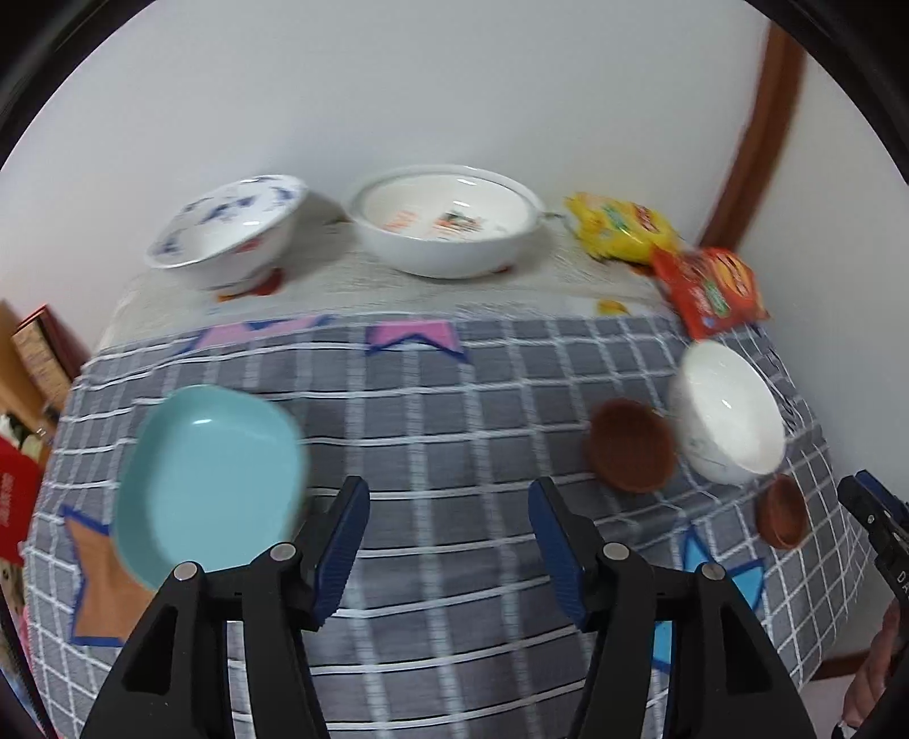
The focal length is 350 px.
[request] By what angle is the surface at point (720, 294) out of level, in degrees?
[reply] 19 degrees
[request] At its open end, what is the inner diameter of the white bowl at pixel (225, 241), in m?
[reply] 0.166 metres
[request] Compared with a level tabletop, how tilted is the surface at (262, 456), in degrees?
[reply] 27 degrees
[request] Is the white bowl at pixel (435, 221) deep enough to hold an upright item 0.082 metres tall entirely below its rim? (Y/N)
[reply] N
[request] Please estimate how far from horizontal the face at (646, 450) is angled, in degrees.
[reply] 22 degrees
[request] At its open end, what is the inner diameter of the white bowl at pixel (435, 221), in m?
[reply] 0.187 metres
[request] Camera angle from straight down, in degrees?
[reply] 38 degrees
